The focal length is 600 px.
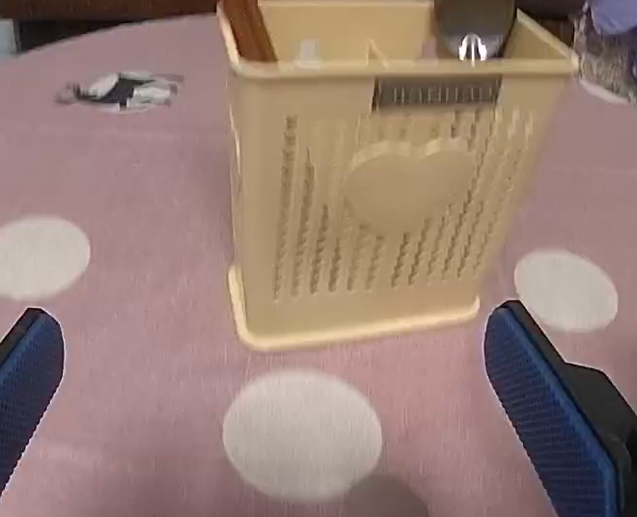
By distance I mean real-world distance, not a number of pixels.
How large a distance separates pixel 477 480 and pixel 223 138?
30.1 centimetres

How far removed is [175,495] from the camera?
0.771ft

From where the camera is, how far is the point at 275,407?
27.4 cm

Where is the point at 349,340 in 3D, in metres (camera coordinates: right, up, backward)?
(0.016, -0.043, -0.306)

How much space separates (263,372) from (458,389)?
0.318ft

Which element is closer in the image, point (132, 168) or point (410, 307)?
point (410, 307)

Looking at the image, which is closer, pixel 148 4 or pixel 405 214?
pixel 405 214

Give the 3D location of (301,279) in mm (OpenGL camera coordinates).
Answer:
(-8, -9, -269)

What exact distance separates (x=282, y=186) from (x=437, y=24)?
10.7 cm

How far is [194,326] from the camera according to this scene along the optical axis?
0.30 meters

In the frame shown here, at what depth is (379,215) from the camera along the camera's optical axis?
0.25 metres

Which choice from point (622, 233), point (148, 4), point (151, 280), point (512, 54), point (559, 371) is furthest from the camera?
point (148, 4)

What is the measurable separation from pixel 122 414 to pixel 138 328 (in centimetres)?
5.4

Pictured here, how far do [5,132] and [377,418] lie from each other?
0.35 m

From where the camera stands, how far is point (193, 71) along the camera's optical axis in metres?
0.51

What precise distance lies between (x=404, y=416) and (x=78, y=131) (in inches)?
12.48

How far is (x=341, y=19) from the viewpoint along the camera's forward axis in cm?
25.1

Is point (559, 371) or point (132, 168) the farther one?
point (132, 168)

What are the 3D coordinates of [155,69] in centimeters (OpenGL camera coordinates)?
(-14.8, 16.9, -50.4)

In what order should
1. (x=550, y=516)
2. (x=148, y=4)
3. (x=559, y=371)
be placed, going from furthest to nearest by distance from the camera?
1. (x=148, y=4)
2. (x=550, y=516)
3. (x=559, y=371)

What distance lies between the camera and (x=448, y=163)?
9.29 inches

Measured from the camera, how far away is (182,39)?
0.56 meters

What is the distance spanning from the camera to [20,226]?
0.34 meters
